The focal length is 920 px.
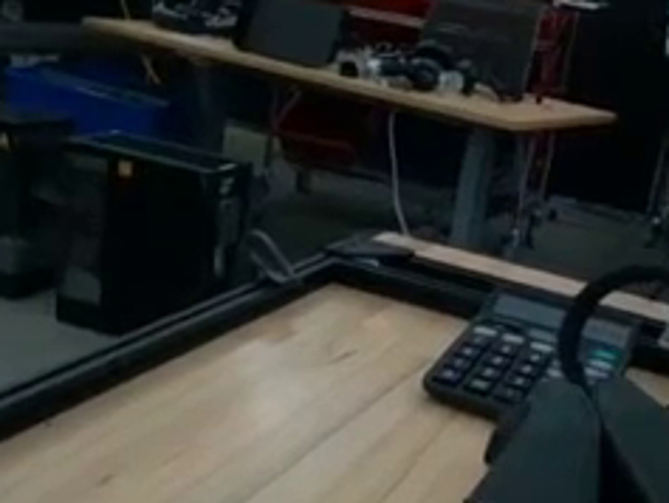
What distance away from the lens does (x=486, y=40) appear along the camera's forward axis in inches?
120.71

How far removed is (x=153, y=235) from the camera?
2663 millimetres

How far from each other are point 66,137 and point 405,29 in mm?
1257

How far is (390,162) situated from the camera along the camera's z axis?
3.423 meters

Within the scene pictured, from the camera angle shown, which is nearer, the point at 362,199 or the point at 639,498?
the point at 639,498

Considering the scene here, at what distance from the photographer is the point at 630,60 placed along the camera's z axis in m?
3.439

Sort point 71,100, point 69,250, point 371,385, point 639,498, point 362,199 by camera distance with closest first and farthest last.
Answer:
1. point 639,498
2. point 371,385
3. point 69,250
4. point 71,100
5. point 362,199

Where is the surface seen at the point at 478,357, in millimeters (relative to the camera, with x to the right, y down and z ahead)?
(100, 73, 621)

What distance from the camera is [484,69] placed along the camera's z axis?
302.2cm

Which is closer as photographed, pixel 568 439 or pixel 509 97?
pixel 568 439

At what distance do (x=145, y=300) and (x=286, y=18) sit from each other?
1.082 meters

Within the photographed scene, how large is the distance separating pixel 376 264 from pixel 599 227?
310.2 centimetres

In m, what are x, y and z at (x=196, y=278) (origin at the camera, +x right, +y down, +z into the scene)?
(-0.371, 0.076, 2.648)

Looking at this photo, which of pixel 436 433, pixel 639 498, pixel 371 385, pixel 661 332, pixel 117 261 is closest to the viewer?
pixel 639 498

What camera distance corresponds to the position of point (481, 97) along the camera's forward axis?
286.9cm

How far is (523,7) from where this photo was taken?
308.3cm

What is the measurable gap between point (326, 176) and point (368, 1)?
0.781 meters

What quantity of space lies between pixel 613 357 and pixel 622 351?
1.3 centimetres

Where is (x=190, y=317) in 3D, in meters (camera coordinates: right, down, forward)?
(-0.095, 0.046, 0.653)

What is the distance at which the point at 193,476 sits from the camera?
0.489m

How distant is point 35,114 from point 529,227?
173.9cm

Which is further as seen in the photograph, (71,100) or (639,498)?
(71,100)

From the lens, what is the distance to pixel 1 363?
2506 millimetres
